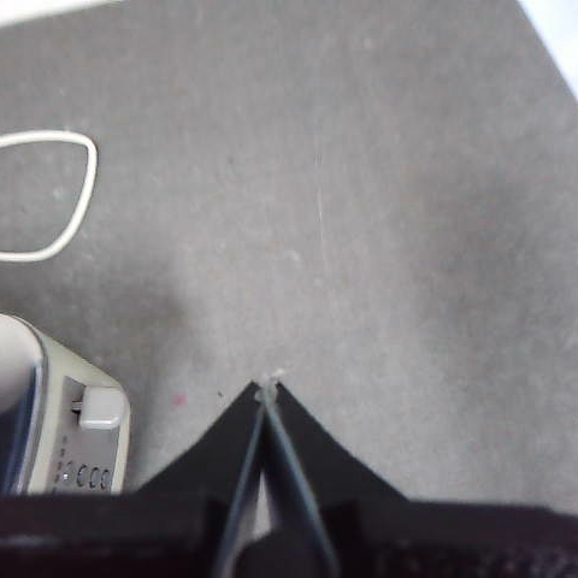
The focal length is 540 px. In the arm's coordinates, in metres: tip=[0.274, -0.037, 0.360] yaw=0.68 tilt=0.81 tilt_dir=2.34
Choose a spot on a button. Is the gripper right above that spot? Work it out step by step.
Button: at (102, 406)
Spot straight below the gripper: (310, 497)
Gap right in the image ≈ -0.129 m
Gap up in the image ≈ 0.045 m
Image right, in the arm's axes = (cos(yaw), sin(yaw)) = (cos(0.68), sin(0.68)) = (0.778, 0.629)
Image up, in the arm's axes = (-sin(yaw), cos(yaw)) = (-0.629, 0.778)
Move = gap right * image right + gap up * image up = -0.129 * (0.778, 0.629) + 0.045 * (-0.629, 0.778) = (-0.129, -0.046) m
Goal = tip + move = (0.274, -0.037) + (-0.129, -0.046) = (0.145, -0.083) m
Length of the move = sqrt((-0.129)^2 + (-0.046)^2) = 0.137 m
Lined up (within 0.02 m)? 0.137 >= 0.02, so no
